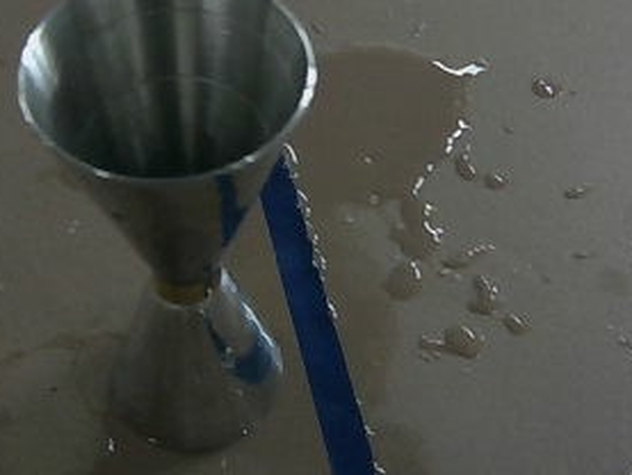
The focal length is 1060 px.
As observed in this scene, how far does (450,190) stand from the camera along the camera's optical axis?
0.31m

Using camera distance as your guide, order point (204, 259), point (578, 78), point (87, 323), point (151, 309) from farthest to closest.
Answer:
point (578, 78)
point (87, 323)
point (151, 309)
point (204, 259)

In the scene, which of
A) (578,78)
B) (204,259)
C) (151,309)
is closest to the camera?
(204,259)

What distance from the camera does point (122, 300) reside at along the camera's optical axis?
0.929 ft

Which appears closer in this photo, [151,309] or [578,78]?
[151,309]

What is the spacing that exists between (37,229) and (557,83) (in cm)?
16.2

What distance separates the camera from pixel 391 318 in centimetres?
28.3

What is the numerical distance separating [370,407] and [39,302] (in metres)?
0.09

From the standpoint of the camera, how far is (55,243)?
29.2 centimetres

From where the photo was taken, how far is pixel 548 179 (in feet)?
1.01

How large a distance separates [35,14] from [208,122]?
0.16m

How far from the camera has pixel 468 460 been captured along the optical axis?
26.3 cm

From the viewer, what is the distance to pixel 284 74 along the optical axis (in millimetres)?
186

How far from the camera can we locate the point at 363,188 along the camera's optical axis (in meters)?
0.30

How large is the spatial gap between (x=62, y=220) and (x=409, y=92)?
109mm

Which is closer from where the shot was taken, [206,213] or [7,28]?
[206,213]

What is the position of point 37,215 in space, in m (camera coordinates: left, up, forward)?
(0.076, 0.006, 0.297)

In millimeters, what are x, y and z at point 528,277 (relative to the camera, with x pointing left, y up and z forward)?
(-58, -11, 291)

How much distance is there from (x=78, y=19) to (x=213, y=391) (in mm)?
103

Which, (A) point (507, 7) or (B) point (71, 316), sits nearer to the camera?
(B) point (71, 316)

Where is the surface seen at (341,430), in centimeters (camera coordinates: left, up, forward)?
(-0.6, -4.7, 26.5)

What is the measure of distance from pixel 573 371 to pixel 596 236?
0.04 meters

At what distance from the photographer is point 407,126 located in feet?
1.04
